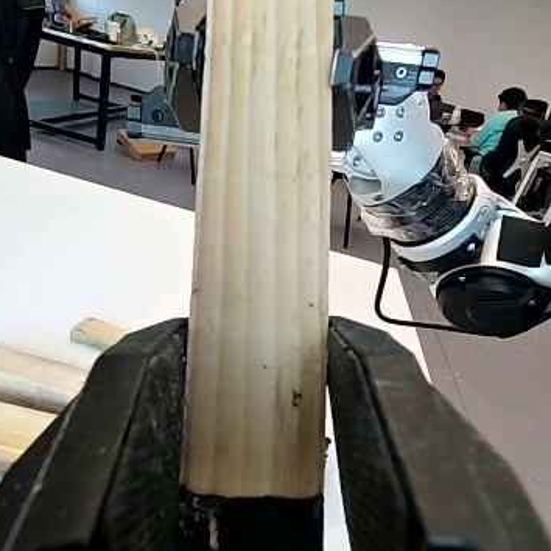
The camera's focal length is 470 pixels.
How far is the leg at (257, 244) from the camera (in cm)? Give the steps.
True size ≈ 2.7 cm
Edges: (196, 240), (328, 249)
Size in the image = sqrt((328 - 196)^2 + (249 - 240)^2) = 132 px
Distance = focal length * true size / size in the image = 470 * 2.7 / 132 = 9.6 cm
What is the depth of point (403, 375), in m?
0.071
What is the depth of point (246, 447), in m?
0.089
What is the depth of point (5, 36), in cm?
103.2
